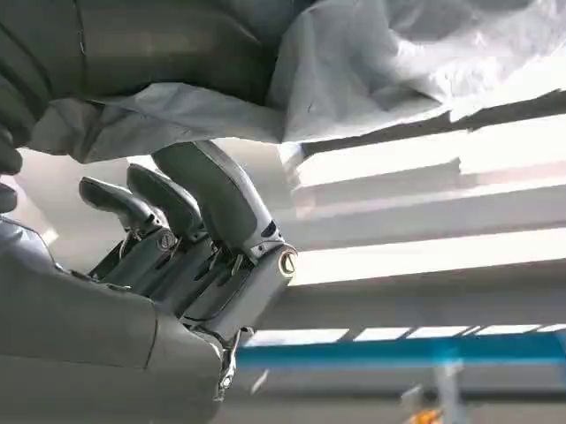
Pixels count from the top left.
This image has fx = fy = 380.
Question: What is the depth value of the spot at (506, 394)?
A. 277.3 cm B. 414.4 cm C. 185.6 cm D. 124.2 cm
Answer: C

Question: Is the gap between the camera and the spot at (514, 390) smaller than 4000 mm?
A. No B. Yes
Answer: B

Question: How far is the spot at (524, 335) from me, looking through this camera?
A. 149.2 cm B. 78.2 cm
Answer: A

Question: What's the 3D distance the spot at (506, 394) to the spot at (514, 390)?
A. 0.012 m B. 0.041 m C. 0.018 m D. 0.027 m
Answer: B

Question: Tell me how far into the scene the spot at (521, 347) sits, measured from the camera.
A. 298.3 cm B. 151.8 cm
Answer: B

